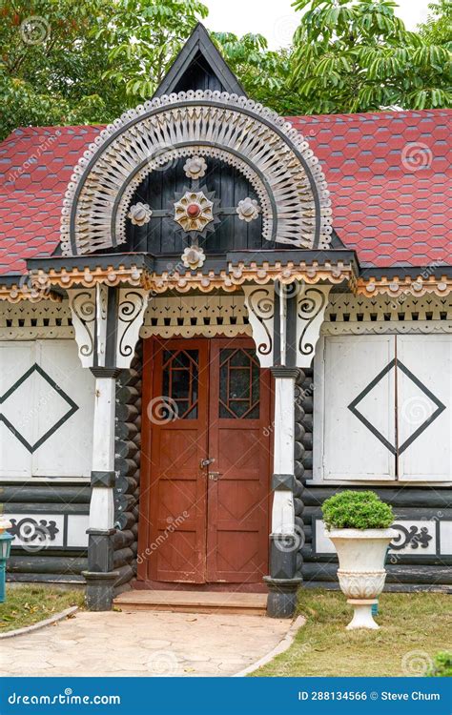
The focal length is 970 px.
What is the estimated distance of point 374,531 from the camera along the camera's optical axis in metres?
8.52

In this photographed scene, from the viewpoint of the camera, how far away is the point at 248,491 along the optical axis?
10789 millimetres

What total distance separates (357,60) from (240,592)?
1182cm

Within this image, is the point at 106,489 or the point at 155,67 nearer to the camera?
the point at 106,489

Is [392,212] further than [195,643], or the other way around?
[392,212]

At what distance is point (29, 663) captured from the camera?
7.20 m

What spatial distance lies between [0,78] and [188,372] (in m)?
7.08

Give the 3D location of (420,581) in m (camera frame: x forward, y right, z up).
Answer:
(10.20, 2.04, -2.36)

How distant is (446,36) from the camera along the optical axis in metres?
19.7

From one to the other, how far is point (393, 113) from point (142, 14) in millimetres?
9042

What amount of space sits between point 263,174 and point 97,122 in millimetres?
9579

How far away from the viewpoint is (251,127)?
9.94 meters

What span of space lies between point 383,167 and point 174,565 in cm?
549

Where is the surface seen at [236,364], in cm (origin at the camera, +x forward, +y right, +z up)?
(1102, 12, -8)

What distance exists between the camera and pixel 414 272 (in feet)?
32.1

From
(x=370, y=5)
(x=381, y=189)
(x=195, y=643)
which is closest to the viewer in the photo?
(x=195, y=643)

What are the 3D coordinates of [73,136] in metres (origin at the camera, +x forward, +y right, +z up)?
(13.44, -2.11, 3.06)

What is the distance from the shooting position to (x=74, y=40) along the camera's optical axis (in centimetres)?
1936

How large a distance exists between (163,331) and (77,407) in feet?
4.29

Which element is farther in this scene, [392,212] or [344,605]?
[392,212]

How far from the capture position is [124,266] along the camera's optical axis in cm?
955

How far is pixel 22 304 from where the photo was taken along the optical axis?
36.9ft

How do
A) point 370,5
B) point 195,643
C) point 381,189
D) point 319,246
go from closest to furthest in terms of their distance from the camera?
1. point 195,643
2. point 319,246
3. point 381,189
4. point 370,5
